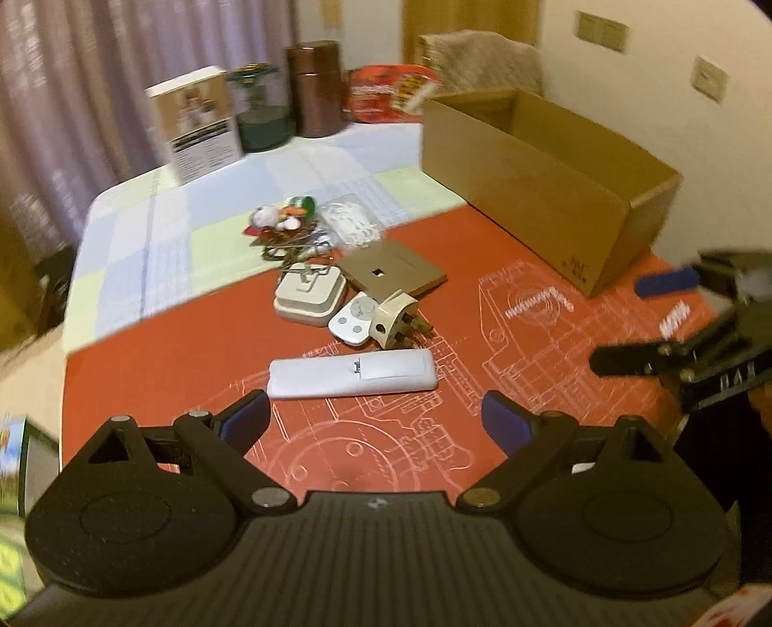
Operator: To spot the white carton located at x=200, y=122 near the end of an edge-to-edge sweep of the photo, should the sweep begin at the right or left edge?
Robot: right
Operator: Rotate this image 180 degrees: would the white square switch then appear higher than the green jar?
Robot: yes
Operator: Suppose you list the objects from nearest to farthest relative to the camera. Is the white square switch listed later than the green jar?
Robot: no
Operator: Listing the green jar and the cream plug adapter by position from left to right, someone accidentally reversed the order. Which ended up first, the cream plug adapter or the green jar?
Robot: the cream plug adapter
